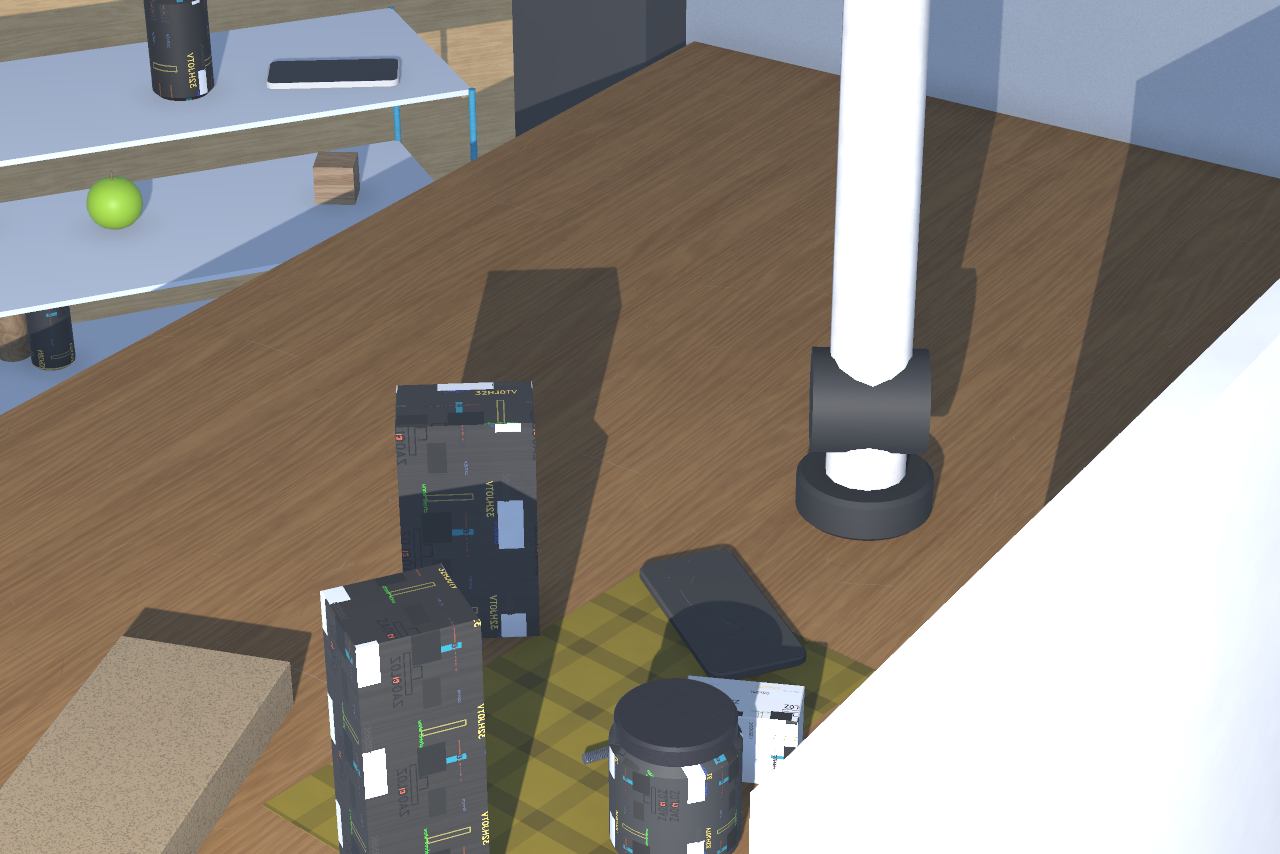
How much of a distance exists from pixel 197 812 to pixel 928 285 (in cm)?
100.7

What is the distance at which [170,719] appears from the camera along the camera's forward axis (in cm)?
167.8

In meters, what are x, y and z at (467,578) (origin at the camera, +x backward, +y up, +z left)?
(-1.803, -0.110, 0.125)

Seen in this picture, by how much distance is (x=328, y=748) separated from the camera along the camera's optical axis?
171.4cm

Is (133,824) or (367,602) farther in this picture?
(133,824)

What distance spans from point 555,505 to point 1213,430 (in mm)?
1047

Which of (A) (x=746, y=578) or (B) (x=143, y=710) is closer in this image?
(B) (x=143, y=710)

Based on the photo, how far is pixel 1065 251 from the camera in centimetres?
241.6

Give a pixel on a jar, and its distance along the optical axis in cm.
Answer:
(675, 770), 155.1 cm

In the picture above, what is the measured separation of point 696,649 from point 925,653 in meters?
0.977

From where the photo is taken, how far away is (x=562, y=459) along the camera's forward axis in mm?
2062

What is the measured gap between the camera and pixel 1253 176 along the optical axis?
2575 millimetres

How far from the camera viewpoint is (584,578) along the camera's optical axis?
6.244 ft

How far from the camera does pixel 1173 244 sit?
2430 millimetres

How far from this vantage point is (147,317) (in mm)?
3146

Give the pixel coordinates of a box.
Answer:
[472,495]

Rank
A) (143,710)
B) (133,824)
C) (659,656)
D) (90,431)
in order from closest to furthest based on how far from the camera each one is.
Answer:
(133,824) → (143,710) → (659,656) → (90,431)

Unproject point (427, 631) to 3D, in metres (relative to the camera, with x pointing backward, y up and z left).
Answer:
(-1.448, -0.119, 0.124)

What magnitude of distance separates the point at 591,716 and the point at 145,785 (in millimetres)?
317
